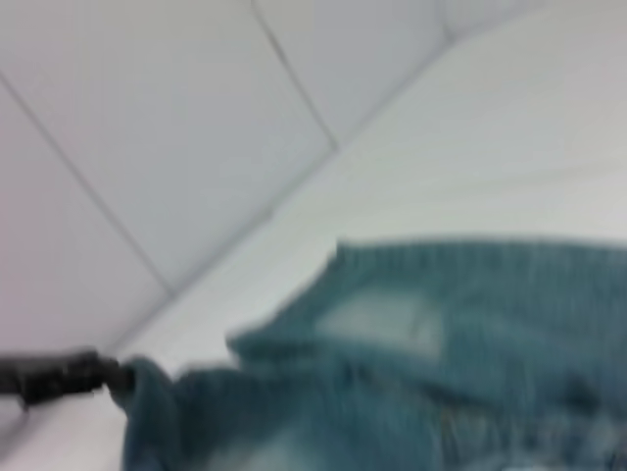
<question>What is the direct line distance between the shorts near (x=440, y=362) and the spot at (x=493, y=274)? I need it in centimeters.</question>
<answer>Somewhere around 10.2 cm.</answer>
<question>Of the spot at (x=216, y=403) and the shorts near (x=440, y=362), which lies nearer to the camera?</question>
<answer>Looks like the shorts near (x=440, y=362).</answer>
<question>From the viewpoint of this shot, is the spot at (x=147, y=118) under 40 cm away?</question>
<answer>no</answer>
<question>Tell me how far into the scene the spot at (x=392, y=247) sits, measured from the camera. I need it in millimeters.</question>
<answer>587 mm from the camera.</answer>
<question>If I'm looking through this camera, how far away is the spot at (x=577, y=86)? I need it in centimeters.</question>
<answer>The camera is 68.5 cm from the spot at (x=577, y=86).</answer>
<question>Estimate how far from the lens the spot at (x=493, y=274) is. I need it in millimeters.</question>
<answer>I'd say 453 mm.</answer>
